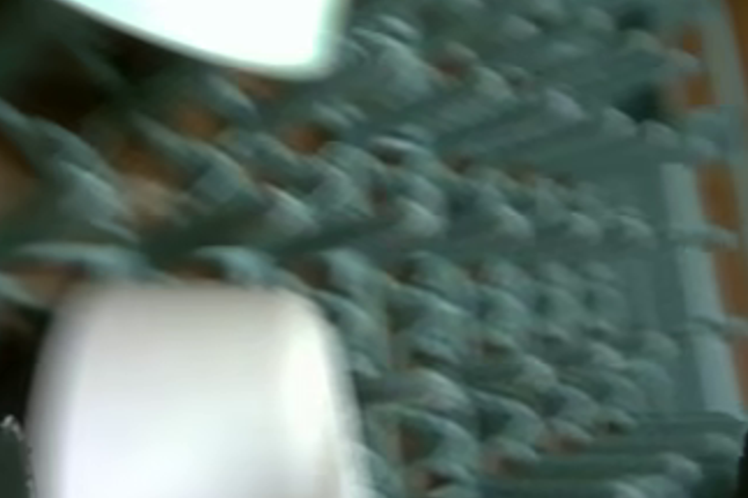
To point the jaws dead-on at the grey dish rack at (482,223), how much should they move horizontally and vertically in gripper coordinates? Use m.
Right 0.051 m / down 0.107 m
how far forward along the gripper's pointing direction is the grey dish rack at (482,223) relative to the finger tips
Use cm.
27.0 cm
